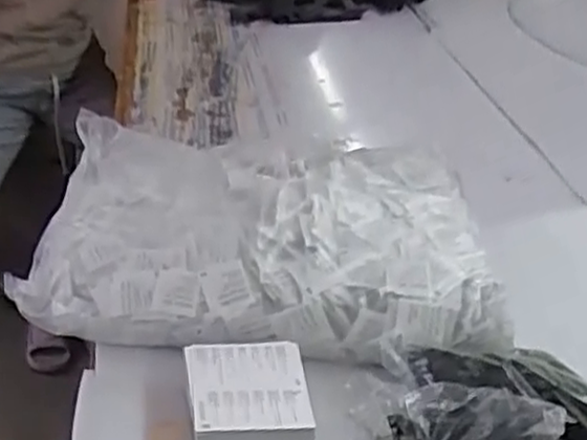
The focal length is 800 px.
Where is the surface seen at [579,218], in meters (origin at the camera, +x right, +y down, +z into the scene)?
(0.335, -0.001, 0.957)

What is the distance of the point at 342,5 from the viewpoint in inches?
62.67

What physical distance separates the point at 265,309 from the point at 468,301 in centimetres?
17.4

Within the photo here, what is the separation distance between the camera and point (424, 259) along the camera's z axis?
0.73 metres

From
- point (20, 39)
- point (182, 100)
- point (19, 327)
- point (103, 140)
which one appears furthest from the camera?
point (19, 327)

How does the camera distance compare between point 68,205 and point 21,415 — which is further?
point 21,415

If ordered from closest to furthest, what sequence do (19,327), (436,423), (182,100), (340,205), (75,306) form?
1. (436,423)
2. (75,306)
3. (340,205)
4. (182,100)
5. (19,327)

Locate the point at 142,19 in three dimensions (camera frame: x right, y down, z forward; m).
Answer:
(-0.310, -0.409, 1.636)

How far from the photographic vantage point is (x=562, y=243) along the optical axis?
0.98 meters

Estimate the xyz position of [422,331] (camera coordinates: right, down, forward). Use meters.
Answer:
(0.112, 0.097, 0.694)

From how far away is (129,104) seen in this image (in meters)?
1.21

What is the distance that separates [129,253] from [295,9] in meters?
1.04

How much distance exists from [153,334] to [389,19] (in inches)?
47.49

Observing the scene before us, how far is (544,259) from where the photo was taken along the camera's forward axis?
990mm

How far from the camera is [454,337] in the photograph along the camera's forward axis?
0.70 m

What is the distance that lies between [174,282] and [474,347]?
0.877 feet

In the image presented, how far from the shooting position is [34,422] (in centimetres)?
162.0

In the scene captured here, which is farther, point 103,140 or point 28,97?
point 28,97

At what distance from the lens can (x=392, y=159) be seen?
2.968 ft

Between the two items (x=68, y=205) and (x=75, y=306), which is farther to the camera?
(x=68, y=205)

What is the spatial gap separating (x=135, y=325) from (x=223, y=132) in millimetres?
542

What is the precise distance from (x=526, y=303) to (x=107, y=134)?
561mm

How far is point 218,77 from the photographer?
1368 millimetres
